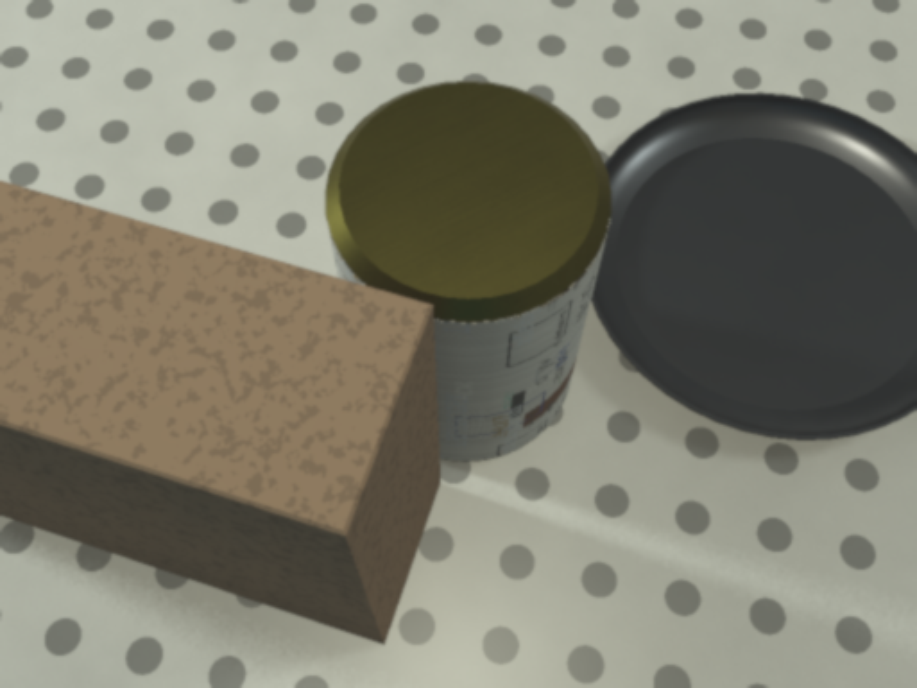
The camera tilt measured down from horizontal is 64°.
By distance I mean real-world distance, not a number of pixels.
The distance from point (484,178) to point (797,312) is 15.7 centimeters.
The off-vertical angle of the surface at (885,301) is 90°.
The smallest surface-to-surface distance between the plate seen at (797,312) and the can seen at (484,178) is 1.0 centimeters.
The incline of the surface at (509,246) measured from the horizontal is 0°.
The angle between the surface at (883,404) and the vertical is 65°.
